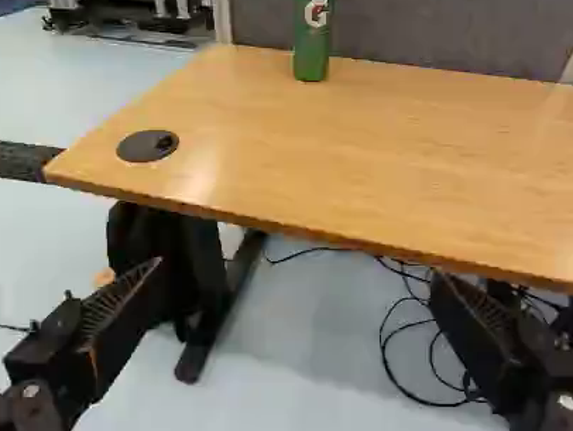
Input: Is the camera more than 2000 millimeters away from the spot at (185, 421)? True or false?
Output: false
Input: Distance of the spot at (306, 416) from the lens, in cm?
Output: It's roughly 90.5 centimeters from the lens.
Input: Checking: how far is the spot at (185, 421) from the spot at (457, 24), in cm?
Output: About 117.4 centimeters, straight-line.
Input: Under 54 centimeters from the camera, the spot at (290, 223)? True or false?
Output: true
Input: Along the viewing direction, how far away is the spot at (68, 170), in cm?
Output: I'd say 48.9 centimeters.
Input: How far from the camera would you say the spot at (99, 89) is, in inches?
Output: Close to 89.1 inches.
